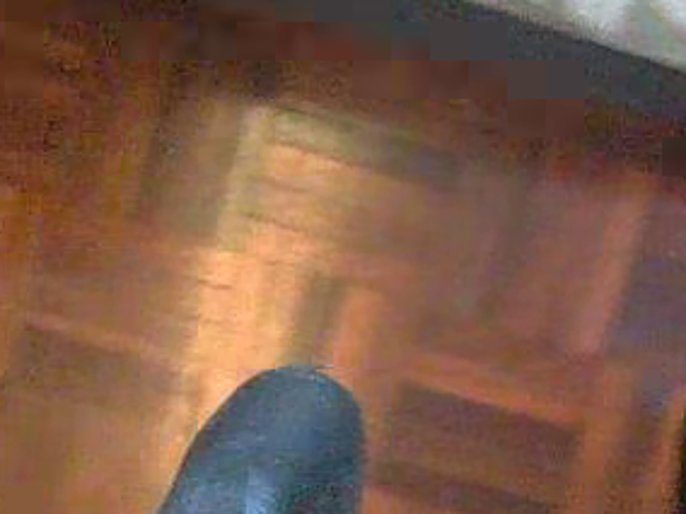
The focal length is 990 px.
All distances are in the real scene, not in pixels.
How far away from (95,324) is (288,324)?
13.1 centimetres

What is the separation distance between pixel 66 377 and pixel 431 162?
28.7 centimetres

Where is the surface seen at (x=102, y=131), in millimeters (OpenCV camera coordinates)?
(-157, -81, 692)

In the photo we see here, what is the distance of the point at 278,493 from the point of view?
74mm

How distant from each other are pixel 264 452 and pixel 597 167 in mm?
581

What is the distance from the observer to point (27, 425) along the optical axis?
2.280 feet

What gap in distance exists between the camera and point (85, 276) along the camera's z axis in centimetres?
69.1

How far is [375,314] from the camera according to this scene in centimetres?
65.4

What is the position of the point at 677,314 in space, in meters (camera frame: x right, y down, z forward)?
(0.220, 0.037, 0.617)

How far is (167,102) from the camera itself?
68.5 centimetres

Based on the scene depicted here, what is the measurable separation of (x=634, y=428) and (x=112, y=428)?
13.93 inches

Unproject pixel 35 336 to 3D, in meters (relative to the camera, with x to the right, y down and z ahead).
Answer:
(-0.206, 0.057, 0.696)

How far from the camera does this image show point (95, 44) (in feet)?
2.282

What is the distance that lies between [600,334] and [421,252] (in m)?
0.131

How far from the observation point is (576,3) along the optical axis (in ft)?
1.237

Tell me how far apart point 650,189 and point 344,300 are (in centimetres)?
21.7

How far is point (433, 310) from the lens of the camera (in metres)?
0.648

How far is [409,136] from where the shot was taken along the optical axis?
654 mm
